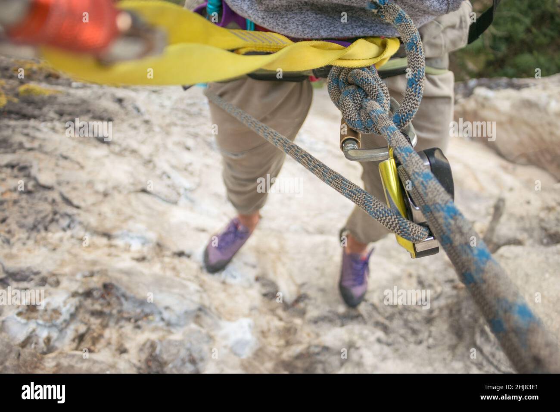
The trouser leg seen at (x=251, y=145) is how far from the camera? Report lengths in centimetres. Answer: 93.4 centimetres.
